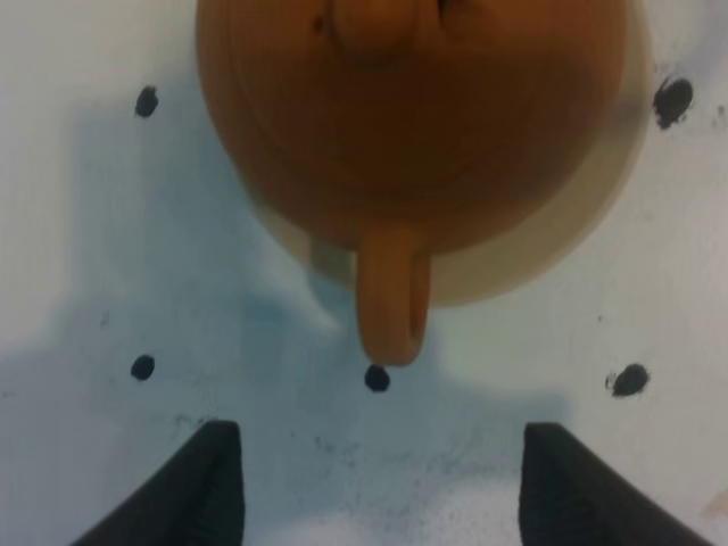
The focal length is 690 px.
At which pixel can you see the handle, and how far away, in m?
[393, 296], 0.144 m

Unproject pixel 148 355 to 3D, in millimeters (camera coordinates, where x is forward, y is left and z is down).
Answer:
(219, 67, 27)

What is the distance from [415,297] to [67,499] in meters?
0.150

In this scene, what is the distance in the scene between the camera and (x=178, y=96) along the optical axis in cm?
20.6

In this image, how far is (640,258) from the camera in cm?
18.5

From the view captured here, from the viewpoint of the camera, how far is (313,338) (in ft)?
0.679

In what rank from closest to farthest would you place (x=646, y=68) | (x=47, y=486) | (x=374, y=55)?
(x=374, y=55), (x=646, y=68), (x=47, y=486)

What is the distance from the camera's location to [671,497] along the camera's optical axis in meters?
0.190

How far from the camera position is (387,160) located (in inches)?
5.32

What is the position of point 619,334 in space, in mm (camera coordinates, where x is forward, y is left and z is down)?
(188, -69, 18)

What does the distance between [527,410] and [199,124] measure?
0.126 m

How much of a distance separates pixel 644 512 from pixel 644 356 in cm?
11.0

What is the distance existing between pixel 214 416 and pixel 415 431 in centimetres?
6.3

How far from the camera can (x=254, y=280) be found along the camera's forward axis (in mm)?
208

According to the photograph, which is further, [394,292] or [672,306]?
[672,306]

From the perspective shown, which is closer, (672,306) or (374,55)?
(374,55)

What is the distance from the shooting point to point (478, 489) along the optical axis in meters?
0.202

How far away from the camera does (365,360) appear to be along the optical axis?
0.204 m
